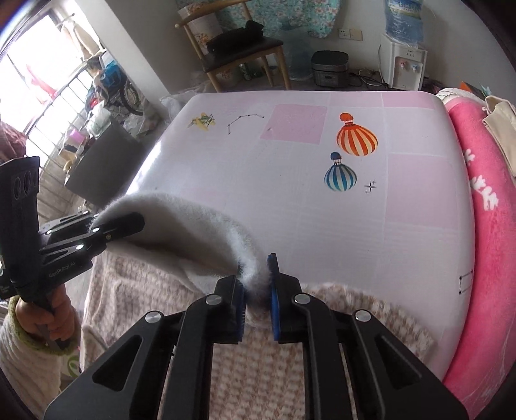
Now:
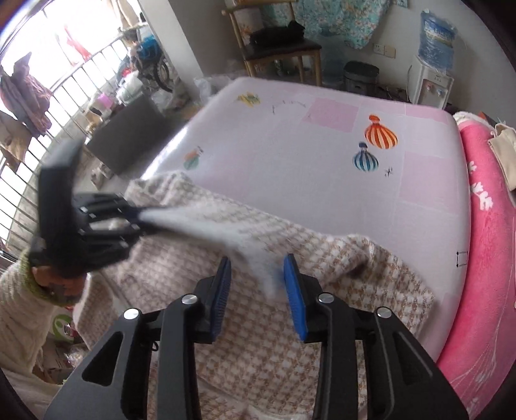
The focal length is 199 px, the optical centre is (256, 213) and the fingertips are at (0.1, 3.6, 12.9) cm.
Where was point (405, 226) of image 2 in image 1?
[396, 255]
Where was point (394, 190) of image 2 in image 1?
[379, 210]
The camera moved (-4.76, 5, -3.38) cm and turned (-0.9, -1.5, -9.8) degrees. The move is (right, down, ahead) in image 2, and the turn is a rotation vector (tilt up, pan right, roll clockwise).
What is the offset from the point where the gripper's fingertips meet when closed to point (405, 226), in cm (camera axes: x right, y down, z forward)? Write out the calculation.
In image 1: (396, 255)
Lens distortion: too large to triangulate
Estimated depth ≈ 19.8 cm
Right of the camera ≈ 18.9 cm
Down from the camera ≈ 1.6 cm
From the fingertips = (right, down, depth) - fingertips = (18.9, 1.6, 19.8) - (0.1, 3.6, 12.9) = (18.8, -2.0, 6.9) cm
Is that point where the fingertips would close? no
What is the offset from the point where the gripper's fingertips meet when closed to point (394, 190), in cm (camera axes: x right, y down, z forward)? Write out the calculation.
In image 1: (379, 210)
Lens distortion: too large to triangulate
Estimated depth ≈ 22.8 cm
Right of the camera ≈ 19.4 cm
Down from the camera ≈ -3.2 cm
From the fingertips = (right, down, depth) - fingertips = (19.4, -3.2, 22.8) - (0.1, 3.6, 12.9) = (19.3, -6.8, 9.9) cm
Is that point where the fingertips would close? no
